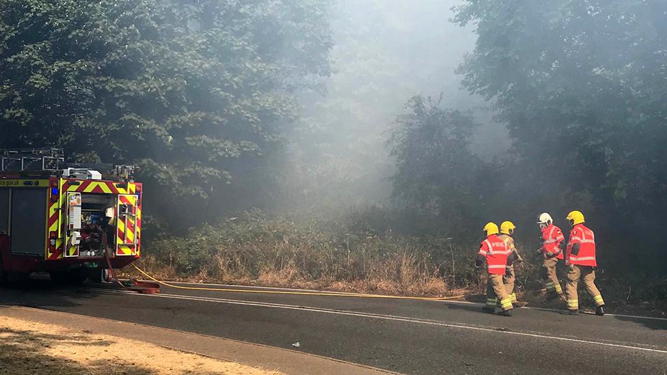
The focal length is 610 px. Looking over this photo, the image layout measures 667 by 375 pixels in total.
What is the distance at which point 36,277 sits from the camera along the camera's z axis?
14.5 m

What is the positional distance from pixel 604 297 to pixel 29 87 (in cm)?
1405

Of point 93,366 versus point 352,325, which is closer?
point 93,366

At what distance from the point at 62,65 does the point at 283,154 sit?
311 inches

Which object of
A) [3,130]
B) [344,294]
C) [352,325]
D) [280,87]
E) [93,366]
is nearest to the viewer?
[93,366]

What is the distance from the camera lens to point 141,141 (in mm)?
16406

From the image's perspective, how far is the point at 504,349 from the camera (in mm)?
6988

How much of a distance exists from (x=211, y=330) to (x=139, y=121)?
9.12m

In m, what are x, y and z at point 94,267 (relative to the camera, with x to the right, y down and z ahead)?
(-4.57, 1.53, 11.64)

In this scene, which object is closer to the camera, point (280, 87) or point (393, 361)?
point (393, 361)

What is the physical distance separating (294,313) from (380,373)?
3.49 meters

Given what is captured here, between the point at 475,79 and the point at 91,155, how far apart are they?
11.0 metres

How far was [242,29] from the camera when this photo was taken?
62.7 ft

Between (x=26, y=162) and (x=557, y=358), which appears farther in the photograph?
(x=26, y=162)

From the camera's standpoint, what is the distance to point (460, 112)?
19.4 metres

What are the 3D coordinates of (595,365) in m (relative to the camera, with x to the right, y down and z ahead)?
(2.72, 1.84, 6.31)

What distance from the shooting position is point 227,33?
59.8 feet

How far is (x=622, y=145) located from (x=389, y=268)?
17.5 feet

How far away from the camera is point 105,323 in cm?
838

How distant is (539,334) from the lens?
777 centimetres

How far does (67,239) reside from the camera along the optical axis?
10984 millimetres

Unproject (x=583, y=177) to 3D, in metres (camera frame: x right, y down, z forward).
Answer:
(6.08, -0.25, 14.80)

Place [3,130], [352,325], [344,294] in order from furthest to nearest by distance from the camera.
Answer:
[3,130] > [344,294] > [352,325]
